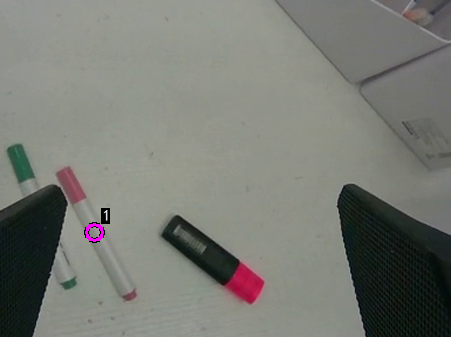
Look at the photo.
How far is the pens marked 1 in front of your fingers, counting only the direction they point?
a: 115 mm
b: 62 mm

a

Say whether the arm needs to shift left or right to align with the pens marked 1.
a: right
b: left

b

